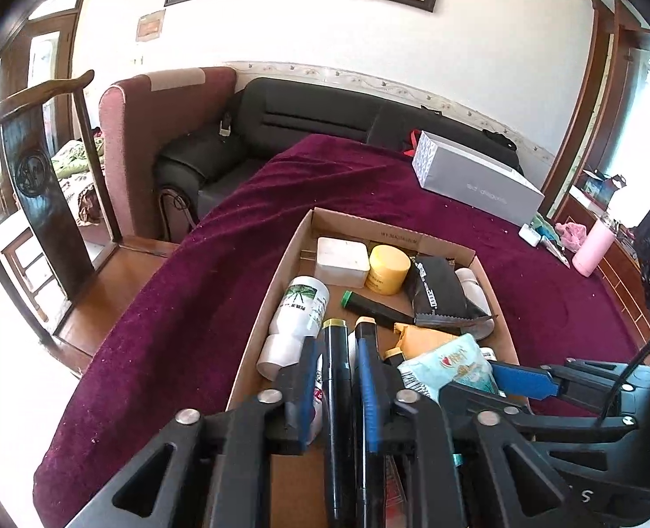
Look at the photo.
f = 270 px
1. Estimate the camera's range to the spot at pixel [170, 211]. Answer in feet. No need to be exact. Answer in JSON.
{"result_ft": 4}
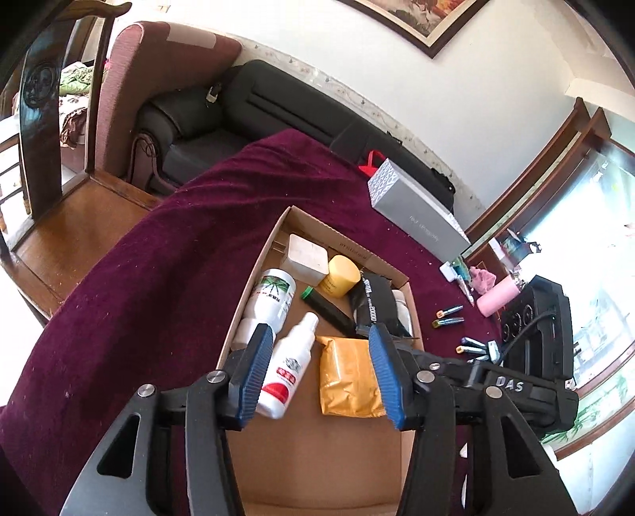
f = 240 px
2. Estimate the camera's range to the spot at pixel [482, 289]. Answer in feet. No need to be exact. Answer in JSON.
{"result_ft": 2}
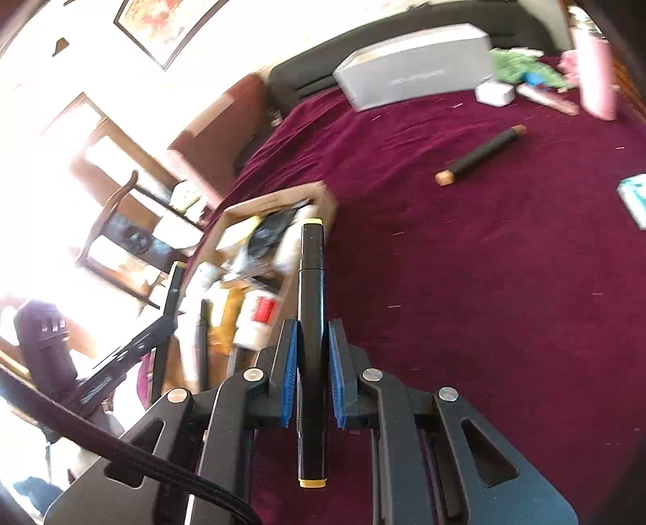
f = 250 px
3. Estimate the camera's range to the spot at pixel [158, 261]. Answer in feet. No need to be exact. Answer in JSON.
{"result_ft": 3}
